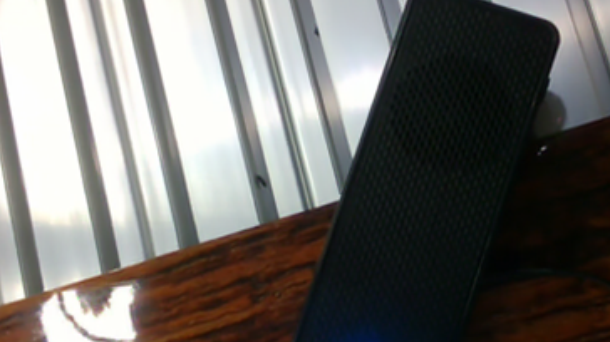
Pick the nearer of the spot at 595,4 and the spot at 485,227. The spot at 485,227.
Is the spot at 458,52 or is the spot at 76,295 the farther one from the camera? The spot at 76,295.
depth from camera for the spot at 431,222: Roughly 26.9 cm.
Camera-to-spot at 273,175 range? Roughly 35.4 cm.
